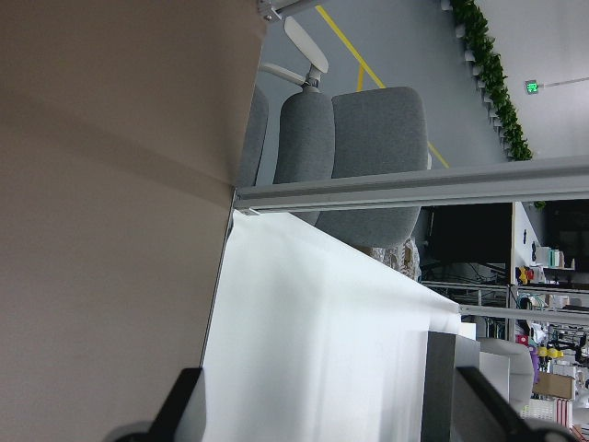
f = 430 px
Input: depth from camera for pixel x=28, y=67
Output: It's 39.7 cm away.
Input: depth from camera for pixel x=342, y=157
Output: It's 113.5 cm away.
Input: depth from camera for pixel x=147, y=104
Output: It's 49.3 cm away.
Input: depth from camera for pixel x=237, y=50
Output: It's 60.3 cm away.
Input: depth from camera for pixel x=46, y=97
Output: It's 40.7 cm away.
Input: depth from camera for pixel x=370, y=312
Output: It's 90.3 cm away.
